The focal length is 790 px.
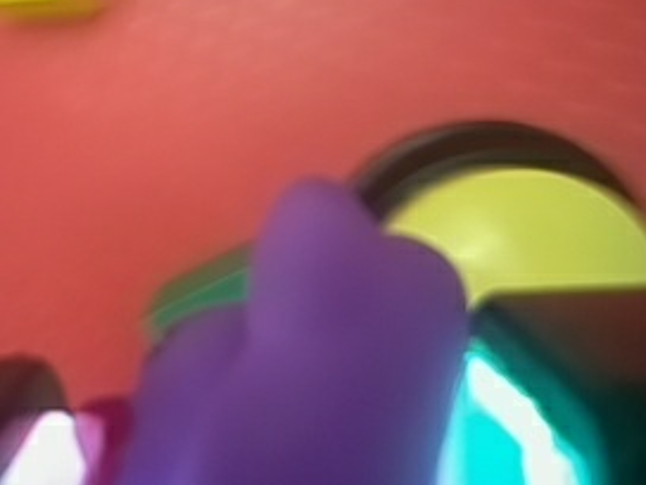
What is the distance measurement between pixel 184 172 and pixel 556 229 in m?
0.09

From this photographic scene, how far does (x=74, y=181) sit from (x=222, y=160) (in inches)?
1.52

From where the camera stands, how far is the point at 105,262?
201 mm

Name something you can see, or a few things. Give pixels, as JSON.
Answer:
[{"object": "purple toy", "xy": [293, 455]}]

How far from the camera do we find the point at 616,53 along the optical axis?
0.20m

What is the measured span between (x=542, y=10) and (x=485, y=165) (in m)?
0.05

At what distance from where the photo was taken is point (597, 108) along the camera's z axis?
0.655ft

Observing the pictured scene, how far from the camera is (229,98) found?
0.644 feet

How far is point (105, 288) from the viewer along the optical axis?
202 mm

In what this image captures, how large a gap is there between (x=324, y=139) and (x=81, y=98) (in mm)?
63

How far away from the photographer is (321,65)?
7.71 inches

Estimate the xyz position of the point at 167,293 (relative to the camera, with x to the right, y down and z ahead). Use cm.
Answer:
(-3.8, 1.3, 19.5)

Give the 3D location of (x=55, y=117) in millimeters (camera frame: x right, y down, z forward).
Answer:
(-69, -31, 196)

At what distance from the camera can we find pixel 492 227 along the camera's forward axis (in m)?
0.17

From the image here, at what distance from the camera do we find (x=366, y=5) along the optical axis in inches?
7.65
